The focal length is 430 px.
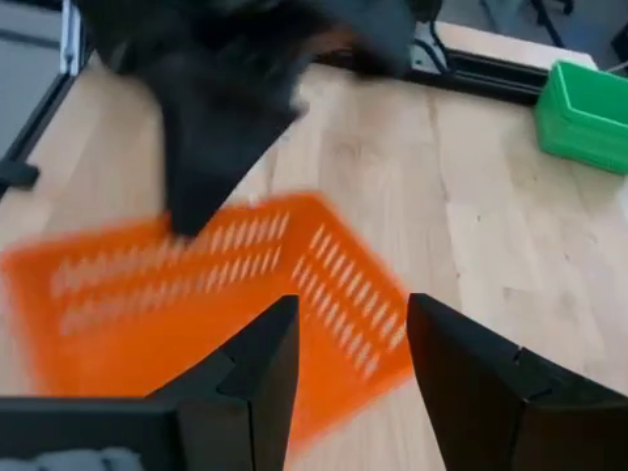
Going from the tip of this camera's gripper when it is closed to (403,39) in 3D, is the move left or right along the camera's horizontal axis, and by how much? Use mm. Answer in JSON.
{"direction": "right", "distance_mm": 18}

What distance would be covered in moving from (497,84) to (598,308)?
32.2cm

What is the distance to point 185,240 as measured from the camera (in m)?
0.192

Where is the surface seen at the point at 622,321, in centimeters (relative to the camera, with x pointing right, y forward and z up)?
(30.1, 41.2, -8.4)

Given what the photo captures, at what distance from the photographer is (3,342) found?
29.7cm

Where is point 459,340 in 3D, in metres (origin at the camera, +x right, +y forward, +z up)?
(0.027, 0.077, -0.019)

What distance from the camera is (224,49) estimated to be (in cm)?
15.7

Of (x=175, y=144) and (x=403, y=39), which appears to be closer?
(x=403, y=39)

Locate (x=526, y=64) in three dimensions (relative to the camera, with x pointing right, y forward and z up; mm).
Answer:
(322, 644, 259)

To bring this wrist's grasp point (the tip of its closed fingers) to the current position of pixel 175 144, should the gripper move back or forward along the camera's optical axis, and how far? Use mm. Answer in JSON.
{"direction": "forward", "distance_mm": 62}

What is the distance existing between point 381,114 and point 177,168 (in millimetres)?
393

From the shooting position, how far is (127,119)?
1.448ft

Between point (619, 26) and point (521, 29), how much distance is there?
76.9 centimetres

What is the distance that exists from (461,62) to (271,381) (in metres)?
0.628

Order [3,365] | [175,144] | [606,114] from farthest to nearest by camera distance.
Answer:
[606,114]
[3,365]
[175,144]

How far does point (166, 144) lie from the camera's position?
173 millimetres

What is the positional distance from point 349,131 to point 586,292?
0.300 metres

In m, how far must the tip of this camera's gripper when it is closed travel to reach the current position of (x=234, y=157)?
0.102

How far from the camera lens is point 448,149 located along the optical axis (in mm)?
509

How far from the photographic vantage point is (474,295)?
396 mm

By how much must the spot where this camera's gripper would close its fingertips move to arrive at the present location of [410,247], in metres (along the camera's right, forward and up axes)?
(0.083, 0.305, 0.007)

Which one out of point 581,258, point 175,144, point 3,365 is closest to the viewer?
point 175,144

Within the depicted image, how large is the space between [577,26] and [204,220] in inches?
131.71

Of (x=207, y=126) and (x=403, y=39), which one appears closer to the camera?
(x=403, y=39)

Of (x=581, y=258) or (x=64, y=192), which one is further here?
(x=581, y=258)

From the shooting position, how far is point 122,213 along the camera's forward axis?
37.5 centimetres

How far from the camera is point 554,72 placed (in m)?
0.535
